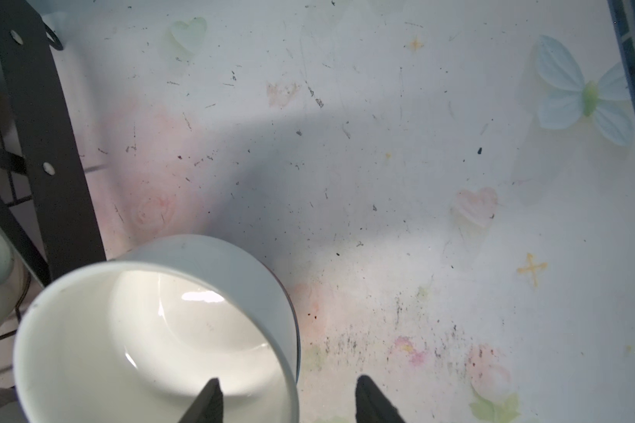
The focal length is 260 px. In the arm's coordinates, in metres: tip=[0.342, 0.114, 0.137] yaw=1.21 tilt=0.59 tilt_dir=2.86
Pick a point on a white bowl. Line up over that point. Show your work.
White bowl: pixel (165, 318)
Where the gripper would land: (283, 391)
Error right in the picture: about -0.059 m
Error up in the picture: about 0.020 m
Picture right, in the arm's axes = (cos(yaw), sin(yaw)) = (cos(1.21), sin(1.21)) = (0.353, 0.936)
Picture up, in the arm's axes = (-sin(yaw), cos(yaw)) = (-0.936, 0.353)
Move = error right * picture right + error up * picture up = -0.059 * (0.353, 0.936) + 0.020 * (-0.936, 0.353) = (-0.040, -0.048) m
Goal = tip + move = (0.342, 0.114) + (-0.040, -0.048) = (0.302, 0.066) m
Length of the move = sqrt((-0.040)^2 + (-0.048)^2) = 0.062 m
Lined up before moving (within 0.02 m)? 0.062 >= 0.02, so no
